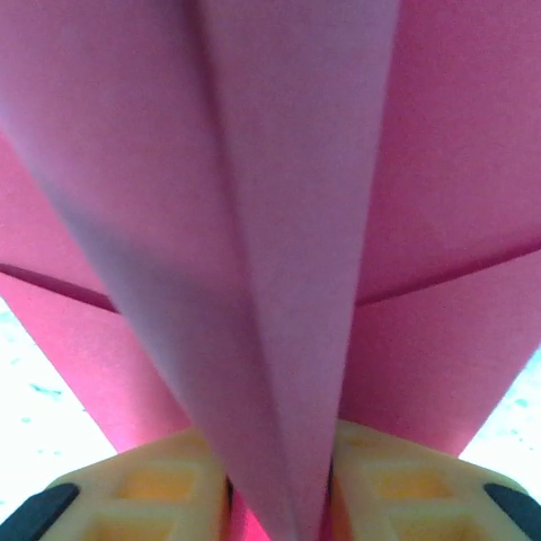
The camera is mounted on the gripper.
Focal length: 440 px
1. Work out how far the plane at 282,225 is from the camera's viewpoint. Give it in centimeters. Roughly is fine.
~4 cm
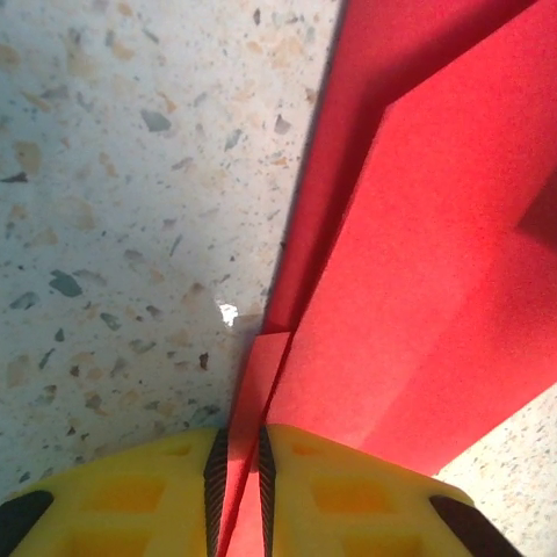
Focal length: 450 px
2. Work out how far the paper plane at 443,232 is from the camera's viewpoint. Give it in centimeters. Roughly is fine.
~10 cm
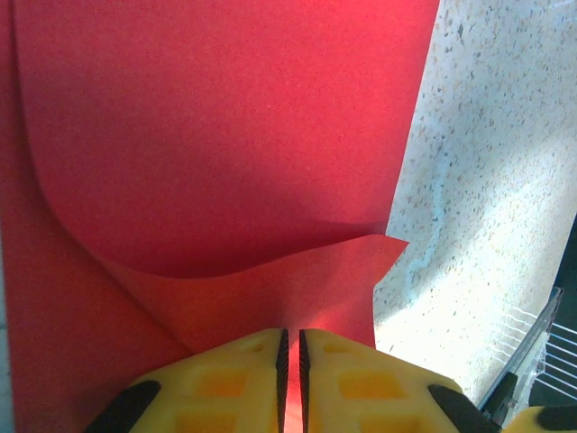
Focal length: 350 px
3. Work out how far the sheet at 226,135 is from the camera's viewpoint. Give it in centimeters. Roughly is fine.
~6 cm
